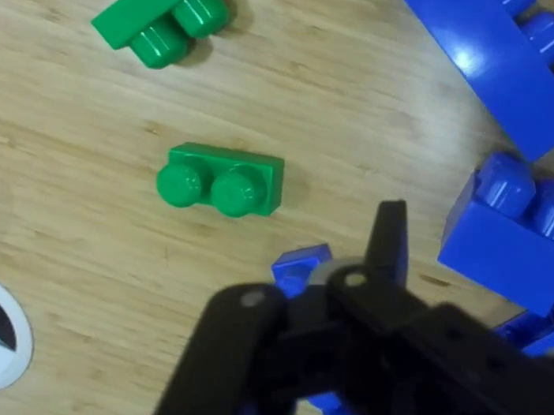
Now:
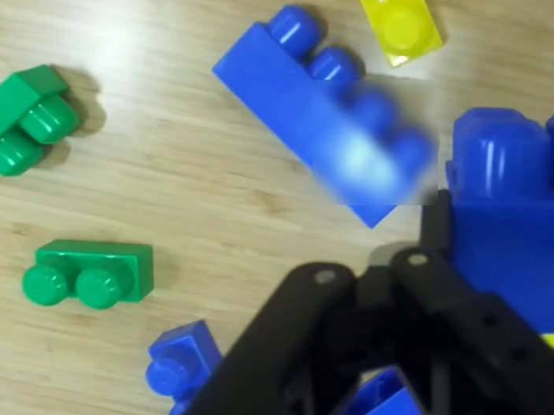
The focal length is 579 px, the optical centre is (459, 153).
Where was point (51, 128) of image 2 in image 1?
[203, 21]
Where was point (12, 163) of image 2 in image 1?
[158, 54]
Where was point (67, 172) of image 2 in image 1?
[207, 72]
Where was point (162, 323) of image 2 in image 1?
[284, 242]
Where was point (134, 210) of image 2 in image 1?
[270, 120]
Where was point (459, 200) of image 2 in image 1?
moved
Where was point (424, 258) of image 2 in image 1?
on the gripper
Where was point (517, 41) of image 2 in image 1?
out of view
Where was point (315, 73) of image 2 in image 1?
out of view
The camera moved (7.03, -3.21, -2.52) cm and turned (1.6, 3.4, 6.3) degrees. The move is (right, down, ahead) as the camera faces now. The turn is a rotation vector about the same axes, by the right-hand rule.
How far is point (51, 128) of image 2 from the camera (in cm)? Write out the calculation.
In image 1: (203, 21)
Lens distortion: small
With the camera's turn undone = (203, 21) rotated by (-1.6, -3.4, -6.3) degrees = (150, 66)
Shift in x = 150 - 51 = 99 px
Pixels from centre = 150 - 459 = -309 px
Depth = (focal length * move right - pixels from centre * move ahead) / shift = (579 * 7.03 - (-309) * (-2.52)) / 99 = (4070.37 - 778.68) / 99 = 3291.69 / 99 = 33.2 cm
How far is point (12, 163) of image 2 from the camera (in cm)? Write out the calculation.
In image 1: (158, 54)
Lens distortion: small
With the camera's turn undone = (158, 54) rotated by (-1.6, -3.4, -6.3) degrees = (106, 104)
Shift in x = 106 - 12 = 94 px
Pixels from centre = 106 - 459 = -353 px
Depth = (focal length * move right - pixels from centre * move ahead) / shift = (579 * 7.03 - (-353) * (-2.52)) / 94 = (4070.37 - 889.56) / 94 = 3180.81 / 94 = 33.8 cm
